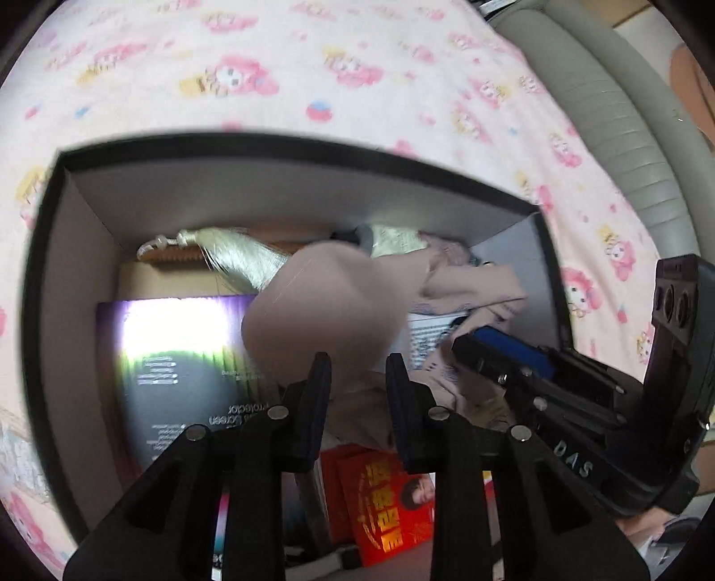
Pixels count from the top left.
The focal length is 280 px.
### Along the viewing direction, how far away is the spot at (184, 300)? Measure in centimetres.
12.1

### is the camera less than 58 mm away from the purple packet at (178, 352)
No

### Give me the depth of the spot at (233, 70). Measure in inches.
7.7

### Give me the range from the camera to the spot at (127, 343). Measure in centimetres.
10.2

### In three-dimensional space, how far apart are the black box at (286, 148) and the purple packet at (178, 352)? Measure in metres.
0.108

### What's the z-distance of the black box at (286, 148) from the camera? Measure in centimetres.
9.9

